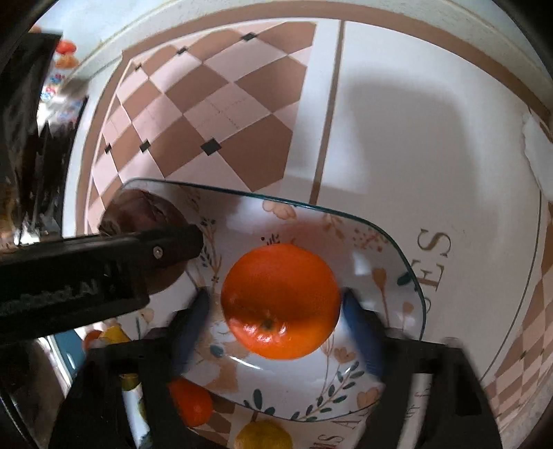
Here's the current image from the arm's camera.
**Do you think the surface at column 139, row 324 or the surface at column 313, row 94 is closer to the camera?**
the surface at column 313, row 94

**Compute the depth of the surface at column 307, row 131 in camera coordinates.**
13.0 cm

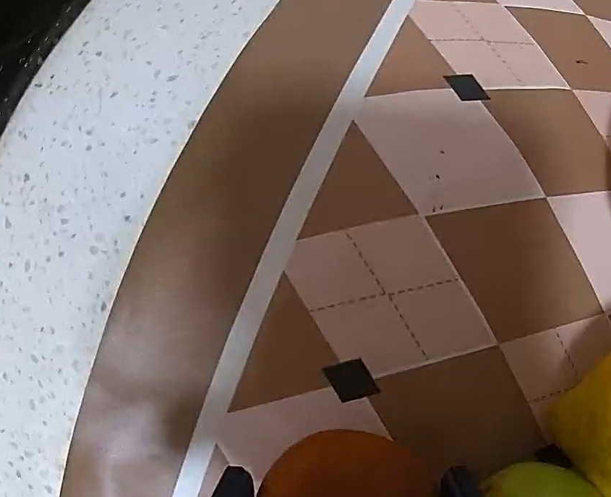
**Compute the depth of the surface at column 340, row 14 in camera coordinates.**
16.6 cm

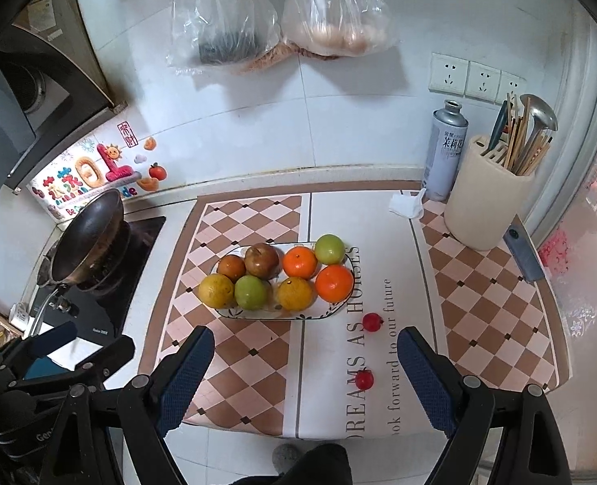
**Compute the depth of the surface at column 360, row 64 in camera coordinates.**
39.5 cm

